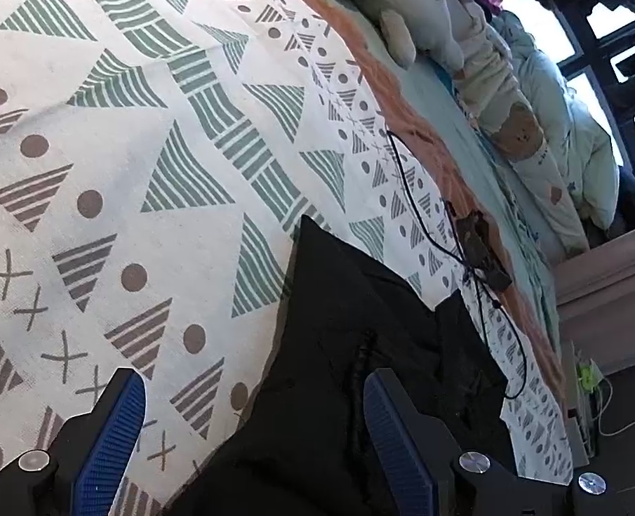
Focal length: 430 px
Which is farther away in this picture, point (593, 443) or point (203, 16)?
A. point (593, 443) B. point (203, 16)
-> A
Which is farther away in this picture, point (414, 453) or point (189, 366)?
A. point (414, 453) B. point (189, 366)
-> B
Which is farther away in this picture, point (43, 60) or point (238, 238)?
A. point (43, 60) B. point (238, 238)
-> B
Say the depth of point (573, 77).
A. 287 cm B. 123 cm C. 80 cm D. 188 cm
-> D
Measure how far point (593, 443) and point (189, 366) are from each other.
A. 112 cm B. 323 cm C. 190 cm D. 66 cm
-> C
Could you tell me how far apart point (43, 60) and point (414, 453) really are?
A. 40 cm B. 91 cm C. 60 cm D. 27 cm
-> D
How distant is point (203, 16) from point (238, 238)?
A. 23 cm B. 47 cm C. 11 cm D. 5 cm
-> A
